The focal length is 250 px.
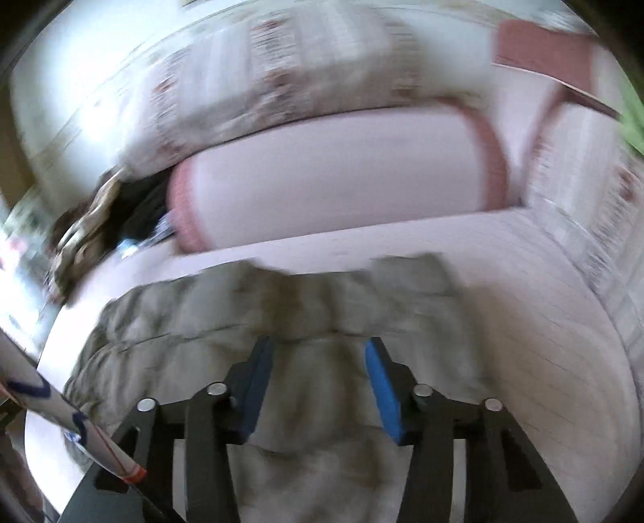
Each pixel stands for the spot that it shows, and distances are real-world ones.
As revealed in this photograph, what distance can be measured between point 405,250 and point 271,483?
401mm

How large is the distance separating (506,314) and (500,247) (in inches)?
6.41

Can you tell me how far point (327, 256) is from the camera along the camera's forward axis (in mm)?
451

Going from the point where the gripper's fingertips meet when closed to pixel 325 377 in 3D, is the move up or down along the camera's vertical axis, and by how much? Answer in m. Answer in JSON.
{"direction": "down", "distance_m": 0.045}

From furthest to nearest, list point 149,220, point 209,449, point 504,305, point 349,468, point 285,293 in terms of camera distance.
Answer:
1. point 149,220
2. point 504,305
3. point 285,293
4. point 349,468
5. point 209,449

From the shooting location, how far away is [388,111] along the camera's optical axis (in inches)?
16.68

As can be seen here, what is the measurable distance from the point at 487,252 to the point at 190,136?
0.66 m

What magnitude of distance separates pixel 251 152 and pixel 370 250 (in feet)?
1.03

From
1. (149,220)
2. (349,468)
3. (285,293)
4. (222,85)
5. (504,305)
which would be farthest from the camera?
(149,220)

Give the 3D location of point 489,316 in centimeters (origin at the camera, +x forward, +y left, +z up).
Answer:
(29.6, -25.0, -5.5)

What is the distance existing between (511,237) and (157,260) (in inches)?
32.58

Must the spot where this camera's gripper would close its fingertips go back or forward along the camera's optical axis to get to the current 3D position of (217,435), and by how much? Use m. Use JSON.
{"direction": "back", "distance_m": 0.072}

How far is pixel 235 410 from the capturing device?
0.07 metres

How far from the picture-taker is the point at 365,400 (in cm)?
18.1

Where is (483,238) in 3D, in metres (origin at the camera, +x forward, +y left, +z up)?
(0.408, -0.327, 0.078)

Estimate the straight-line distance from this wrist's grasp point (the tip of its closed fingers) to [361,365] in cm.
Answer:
8.9

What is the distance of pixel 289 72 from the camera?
1.124 feet

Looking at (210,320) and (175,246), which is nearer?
(210,320)

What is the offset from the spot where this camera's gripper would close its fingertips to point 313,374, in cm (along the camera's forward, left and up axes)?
(6.6, 0.5, -4.4)

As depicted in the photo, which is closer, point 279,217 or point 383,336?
point 383,336

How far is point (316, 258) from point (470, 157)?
39.1 cm

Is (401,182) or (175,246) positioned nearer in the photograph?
(401,182)

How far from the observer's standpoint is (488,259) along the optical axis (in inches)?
14.48

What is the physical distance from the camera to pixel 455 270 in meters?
0.37

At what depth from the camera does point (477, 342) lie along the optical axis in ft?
0.61

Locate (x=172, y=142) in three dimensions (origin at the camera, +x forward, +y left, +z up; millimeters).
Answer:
(438, 336, 314)

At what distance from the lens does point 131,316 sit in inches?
10.83
